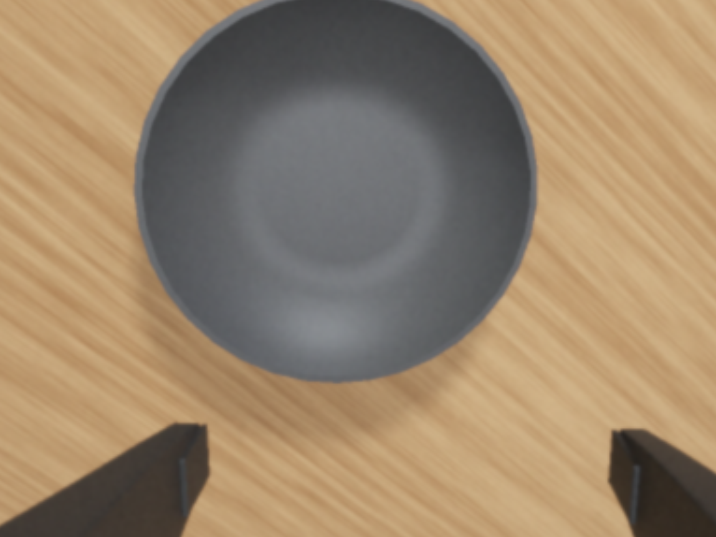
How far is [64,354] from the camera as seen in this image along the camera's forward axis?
13.01 inches

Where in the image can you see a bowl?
(335, 184)

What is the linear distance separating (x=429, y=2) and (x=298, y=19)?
0.193ft

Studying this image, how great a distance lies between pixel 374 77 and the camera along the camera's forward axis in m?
0.30

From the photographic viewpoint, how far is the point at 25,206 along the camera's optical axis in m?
0.31

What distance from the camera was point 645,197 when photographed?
327 mm

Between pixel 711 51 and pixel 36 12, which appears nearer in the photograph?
pixel 36 12

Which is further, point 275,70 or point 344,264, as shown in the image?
point 344,264

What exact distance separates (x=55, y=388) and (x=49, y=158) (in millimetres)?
104

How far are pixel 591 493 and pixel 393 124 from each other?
0.22 meters

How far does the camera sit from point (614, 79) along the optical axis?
0.31m

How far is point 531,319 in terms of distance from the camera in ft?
1.12

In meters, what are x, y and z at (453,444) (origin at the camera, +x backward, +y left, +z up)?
(-0.357, -0.047, -0.087)

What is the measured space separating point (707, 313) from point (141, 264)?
26.9 cm

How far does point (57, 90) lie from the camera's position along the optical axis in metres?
0.30

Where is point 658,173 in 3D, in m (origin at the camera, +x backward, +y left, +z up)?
(-0.324, -0.139, 0.044)

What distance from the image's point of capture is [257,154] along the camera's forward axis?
1.005ft
